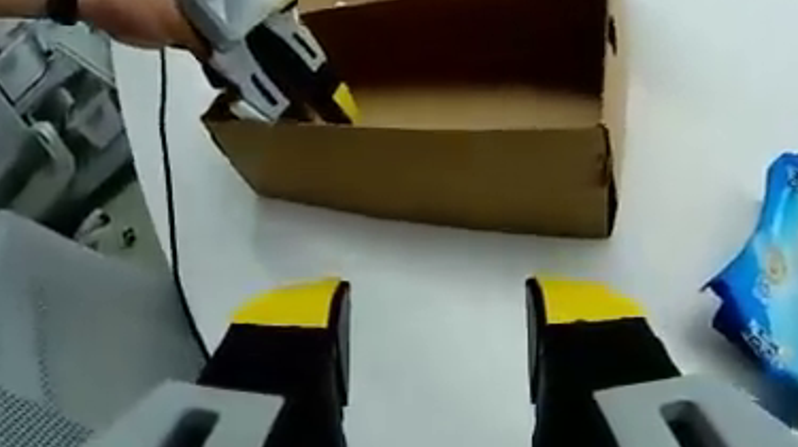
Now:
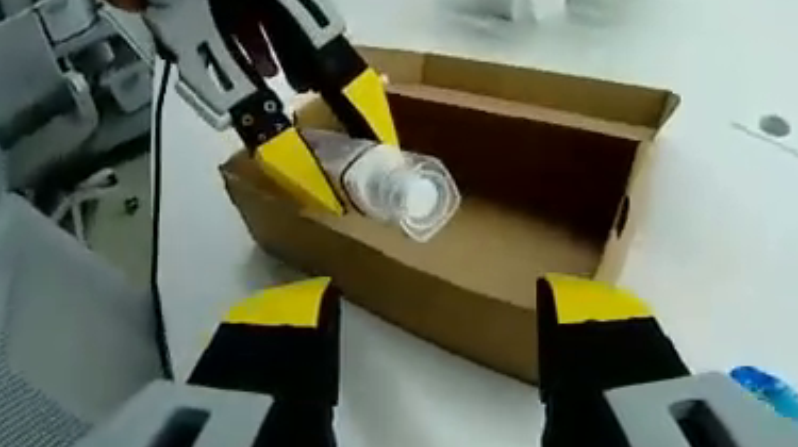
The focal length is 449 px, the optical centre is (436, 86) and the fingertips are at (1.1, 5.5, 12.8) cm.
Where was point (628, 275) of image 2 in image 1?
[631, 106]
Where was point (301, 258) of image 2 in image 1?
[302, 187]
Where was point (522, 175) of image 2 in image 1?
[500, 46]
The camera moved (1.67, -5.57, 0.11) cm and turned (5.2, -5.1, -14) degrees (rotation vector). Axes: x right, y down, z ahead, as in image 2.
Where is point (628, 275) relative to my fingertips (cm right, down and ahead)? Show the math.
Match in image 1: (631, 106)
Lens distortion: too large to triangulate
Depth by eye: about 28.8 cm
Right of the camera: about 14.2 cm
Down from the camera: about 13.9 cm
Offset = (right, down, depth) - fingertips = (14.2, 13.9, 28.8) - (1.1, 5.5, 12.8) = (13.1, 8.4, 16.0) cm
Would closing now pinch that exact spot? no
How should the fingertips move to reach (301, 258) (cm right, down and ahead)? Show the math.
Match in image 1: (302, 187)
Lens distortion: too large to triangulate
Depth by eye: about 32.0 cm
Right of the camera: about -10.5 cm
Down from the camera: about 13.4 cm
Offset = (right, down, depth) - fingertips = (-10.5, 13.4, 32.0) - (1.1, 5.5, 12.8) = (-11.6, 7.9, 19.2) cm
Would closing now pinch that exact spot? no
